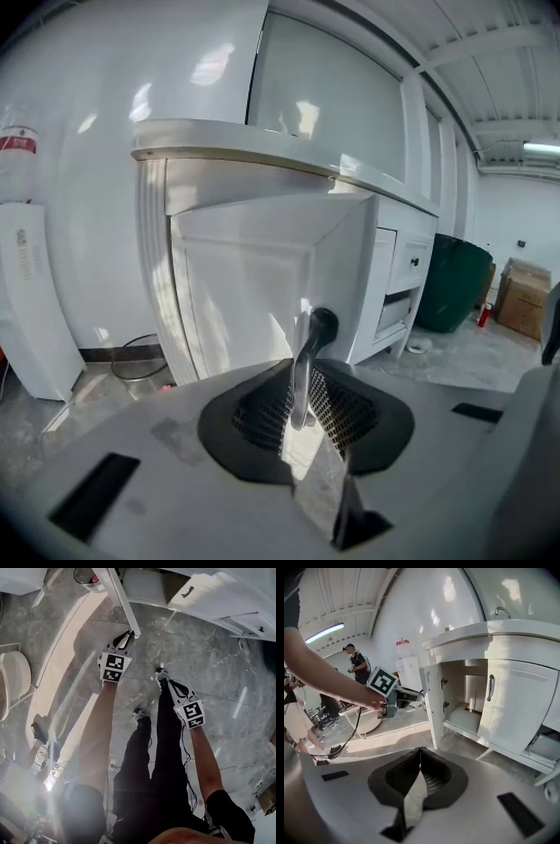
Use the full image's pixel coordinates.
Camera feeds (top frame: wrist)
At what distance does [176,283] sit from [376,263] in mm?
498

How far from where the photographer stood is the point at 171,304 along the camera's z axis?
27.2 centimetres

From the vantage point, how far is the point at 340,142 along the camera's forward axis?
0.904 meters

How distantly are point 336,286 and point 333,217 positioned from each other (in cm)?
4.1

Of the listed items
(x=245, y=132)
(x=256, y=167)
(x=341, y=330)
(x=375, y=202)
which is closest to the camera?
(x=375, y=202)

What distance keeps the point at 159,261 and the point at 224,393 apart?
0.862ft

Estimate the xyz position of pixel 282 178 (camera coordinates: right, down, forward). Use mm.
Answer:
(2, -187, 277)

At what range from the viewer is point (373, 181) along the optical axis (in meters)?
0.323

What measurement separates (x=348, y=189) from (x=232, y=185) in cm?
25.3

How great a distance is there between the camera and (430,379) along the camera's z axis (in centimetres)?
54.3

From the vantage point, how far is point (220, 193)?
0.821ft

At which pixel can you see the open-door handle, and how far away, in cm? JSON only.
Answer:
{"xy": [311, 351], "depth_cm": 9.7}

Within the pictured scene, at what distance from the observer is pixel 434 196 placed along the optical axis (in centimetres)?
143.5

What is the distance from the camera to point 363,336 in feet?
1.728

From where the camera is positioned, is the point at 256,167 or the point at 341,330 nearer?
the point at 341,330

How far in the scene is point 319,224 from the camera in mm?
94

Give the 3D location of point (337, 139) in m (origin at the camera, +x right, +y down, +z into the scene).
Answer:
(0.373, -0.977, 0.890)

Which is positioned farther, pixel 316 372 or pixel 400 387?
pixel 316 372
